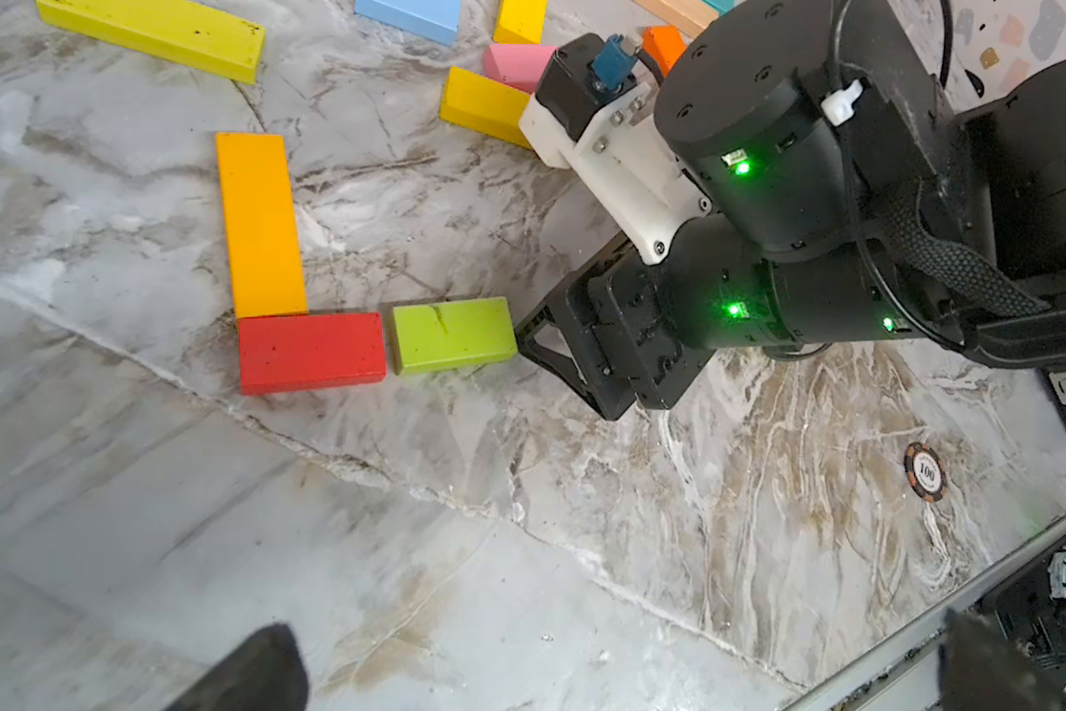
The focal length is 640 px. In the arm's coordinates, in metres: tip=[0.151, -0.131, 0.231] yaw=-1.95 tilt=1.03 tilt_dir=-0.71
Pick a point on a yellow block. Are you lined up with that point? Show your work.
Yellow block: pixel (97, 5)
Where the gripper would land if lowered vertically: (362, 649)
Offset right in the image ≈ -0.168 m
Offset up in the image ≈ 0.254 m
Image right, in the arm's axes = (cos(yaw), sin(yaw)) = (cos(-1.95), sin(-1.95)) = (-0.370, -0.929)
Image up, in the arm's axes = (-sin(yaw), cos(yaw)) = (0.929, -0.370)
Move = offset right × image right + offset up × image up = -0.168 × (-0.370, -0.929) + 0.254 × (0.929, -0.370) = (0.298, 0.062) m
Target = tip + move = (0.151, -0.131) + (0.298, 0.062) = (0.449, -0.069) m
Length of the move = √(0.298² + 0.062²) = 0.304 m
Lined up (within 0.02 m)? 0.304 ≥ 0.02, so no
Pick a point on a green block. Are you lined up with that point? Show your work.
Green block: pixel (448, 334)
Where the gripper would land if lowered vertically: (362, 649)
Offset right in the image ≈ 0.015 m
Offset up in the image ≈ 0.132 m
Image right, in the arm's axes = (cos(yaw), sin(yaw)) = (cos(-1.95), sin(-1.95)) = (-0.370, -0.929)
Image up, in the arm's axes = (-sin(yaw), cos(yaw)) = (0.929, -0.370)
Move = offset right × image right + offset up × image up = 0.015 × (-0.370, -0.929) + 0.132 × (0.929, -0.370) = (0.117, -0.063) m
Target = tip + move = (0.151, -0.131) + (0.117, -0.063) = (0.268, -0.194) m
Length of the move = √(0.117² + (-0.063)²) = 0.133 m
Lined up (within 0.02 m)? 0.133 ≥ 0.02, so no
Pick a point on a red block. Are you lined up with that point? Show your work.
Red block: pixel (308, 351)
Where the gripper would land if lowered vertically: (362, 649)
Offset right in the image ≈ -0.046 m
Offset up in the image ≈ 0.111 m
Image right, in the arm's axes = (cos(yaw), sin(yaw)) = (cos(-1.95), sin(-1.95)) = (-0.370, -0.929)
Image up, in the arm's axes = (-sin(yaw), cos(yaw)) = (0.929, -0.370)
Move = offset right × image right + offset up × image up = -0.046 × (-0.370, -0.929) + 0.111 × (0.929, -0.370) = (0.120, 0.002) m
Target = tip + move = (0.151, -0.131) + (0.120, 0.002) = (0.271, -0.129) m
Length of the move = √(0.120² + 0.002²) = 0.120 m
Lined up (within 0.02 m)? 0.120 ≥ 0.02, so no
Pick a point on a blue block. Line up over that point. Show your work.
Blue block: pixel (396, 0)
Where the gripper would land if lowered vertically: (362, 649)
Offset right in the image ≈ -0.041 m, after correcting for the viewing angle (in raw pixels, the point is right of the landing spot)
Offset up in the image ≈ 0.323 m
Image right, in the arm's axes = (cos(yaw), sin(yaw)) = (cos(-1.95), sin(-1.95)) = (-0.370, -0.929)
Image up, in the arm's axes = (-sin(yaw), cos(yaw)) = (0.929, -0.370)
Move = offset right × image right + offset up × image up = -0.041 × (-0.370, -0.929) + 0.323 × (0.929, -0.370) = (0.315, -0.081) m
Target = tip + move = (0.151, -0.131) + (0.315, -0.081) = (0.466, -0.212) m
Length of the move = √(0.315² + (-0.081)²) = 0.325 m
Already lined up (within 0.02 m)? 0.325 ≥ 0.02, so no
